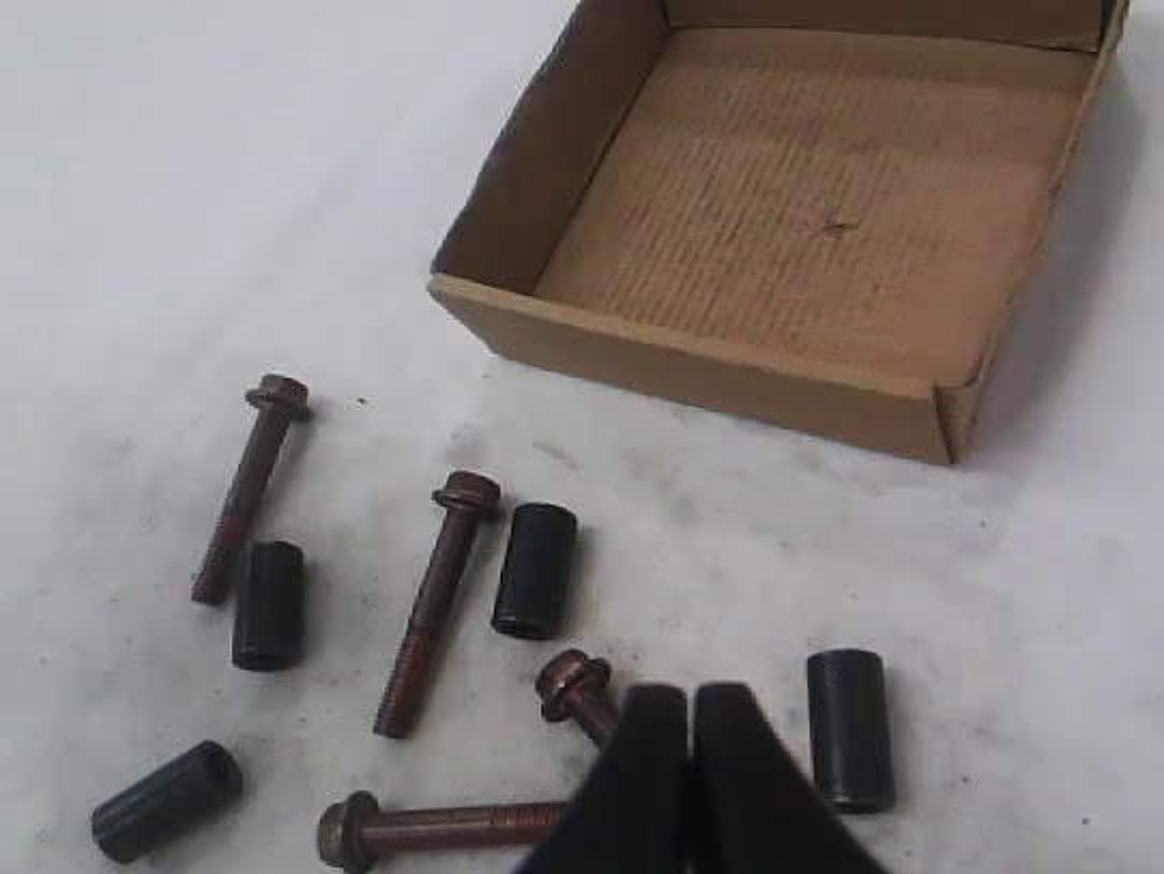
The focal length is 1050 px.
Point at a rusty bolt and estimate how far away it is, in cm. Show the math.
Pixel: (280, 398)
Edges: (191, 594), (289, 379)
Size in pixels = sqrt((289 - 191)^2 + (594 - 379)^2) = 236 px
True size ≈ 7.2 cm
Distance = focal length * true size / size in pixels = 1050 * 7.2 / 236 = 32.0 cm
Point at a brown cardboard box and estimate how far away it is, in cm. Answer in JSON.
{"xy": [761, 209], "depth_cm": 32.7}
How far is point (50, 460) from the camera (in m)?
0.37
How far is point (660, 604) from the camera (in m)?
0.28
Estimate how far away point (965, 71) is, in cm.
32.6
